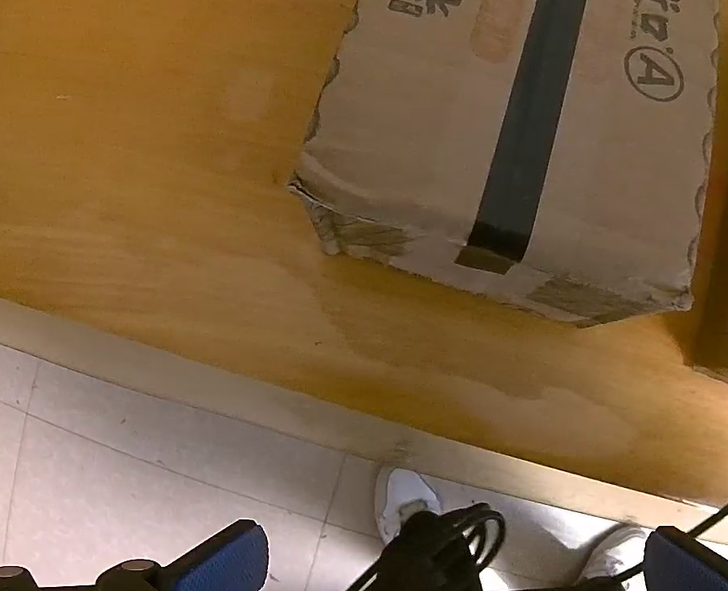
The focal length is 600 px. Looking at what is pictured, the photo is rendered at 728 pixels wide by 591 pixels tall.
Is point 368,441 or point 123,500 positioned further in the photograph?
point 123,500

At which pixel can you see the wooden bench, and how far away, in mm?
(135, 129), 267 mm

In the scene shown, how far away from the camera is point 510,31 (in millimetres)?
183

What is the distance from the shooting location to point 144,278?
0.258 metres

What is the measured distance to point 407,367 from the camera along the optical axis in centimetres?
25.4

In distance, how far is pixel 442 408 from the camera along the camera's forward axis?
9.91 inches

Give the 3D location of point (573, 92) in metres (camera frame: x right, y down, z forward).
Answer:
(0.065, -0.069, 0.180)

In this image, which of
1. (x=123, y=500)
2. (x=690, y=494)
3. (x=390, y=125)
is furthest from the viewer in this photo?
(x=123, y=500)

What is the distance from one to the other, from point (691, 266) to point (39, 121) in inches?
11.86

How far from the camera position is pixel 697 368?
251 millimetres

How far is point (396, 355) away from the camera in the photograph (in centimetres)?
25.4

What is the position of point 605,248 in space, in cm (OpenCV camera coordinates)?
(7.3, -1.6, 17.2)

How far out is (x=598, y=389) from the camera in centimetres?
25.3

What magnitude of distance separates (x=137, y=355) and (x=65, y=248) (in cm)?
6.4

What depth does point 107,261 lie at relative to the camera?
0.259 m

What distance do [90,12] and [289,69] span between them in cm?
12.6

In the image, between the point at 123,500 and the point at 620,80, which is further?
the point at 123,500

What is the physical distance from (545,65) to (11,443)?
1.147m
